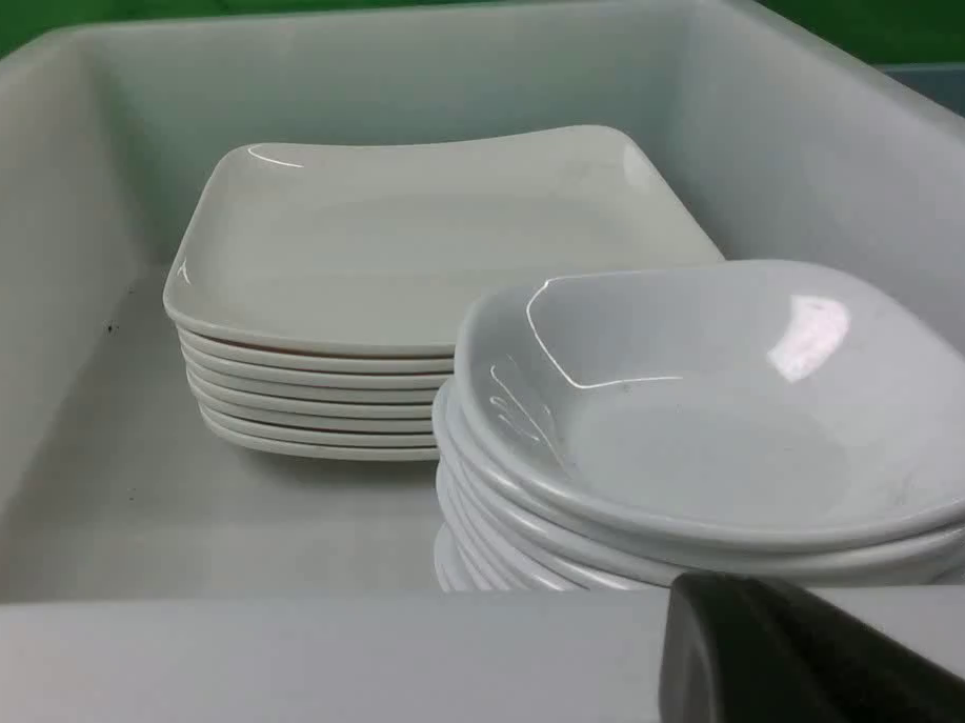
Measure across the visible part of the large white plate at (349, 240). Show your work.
Actual size ≈ 22.6 cm
Opposite edges: (174, 260), (702, 231)
Apparent size = √((702 − 174)² + (260 − 231)²) = 529 px
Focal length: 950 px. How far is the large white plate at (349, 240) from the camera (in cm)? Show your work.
Depth = focal length × actual size / apparent size = 950 × 22.6 / 529 = 40.6 cm
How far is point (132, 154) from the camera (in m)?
0.58
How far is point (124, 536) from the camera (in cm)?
37.7
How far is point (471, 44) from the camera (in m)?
0.55
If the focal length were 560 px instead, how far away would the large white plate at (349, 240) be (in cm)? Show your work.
Depth = focal length × actual size / apparent size = 560 × 22.6 / 529 = 23.9 cm
